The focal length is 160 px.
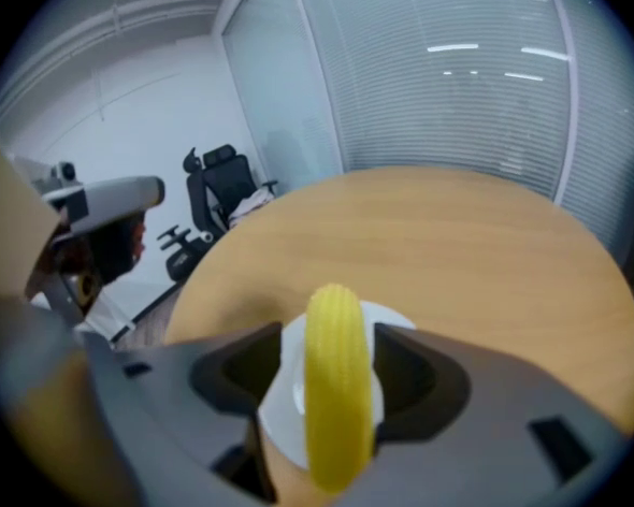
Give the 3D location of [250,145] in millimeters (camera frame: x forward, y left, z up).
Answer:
(1512, 740, 1184)

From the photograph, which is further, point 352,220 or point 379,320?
point 352,220

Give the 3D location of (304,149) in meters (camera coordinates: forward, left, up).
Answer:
(1.062, 0.096, 0.763)

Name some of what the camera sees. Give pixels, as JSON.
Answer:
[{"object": "cob", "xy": [335, 389]}]

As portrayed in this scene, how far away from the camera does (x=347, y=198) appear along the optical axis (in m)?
0.435

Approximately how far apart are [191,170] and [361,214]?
155.1 centimetres

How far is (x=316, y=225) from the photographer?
35.1 centimetres

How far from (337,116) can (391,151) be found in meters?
0.370

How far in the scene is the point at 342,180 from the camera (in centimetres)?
60.3

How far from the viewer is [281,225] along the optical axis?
1.317 feet

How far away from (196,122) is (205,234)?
1.185m

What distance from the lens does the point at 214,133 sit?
1286mm

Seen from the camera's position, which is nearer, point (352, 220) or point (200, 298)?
point (200, 298)

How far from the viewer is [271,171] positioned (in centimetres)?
157.6

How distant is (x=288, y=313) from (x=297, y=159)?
4.281 ft

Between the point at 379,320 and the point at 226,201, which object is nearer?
the point at 379,320

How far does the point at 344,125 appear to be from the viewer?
73.6cm

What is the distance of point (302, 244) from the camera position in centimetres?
30.4
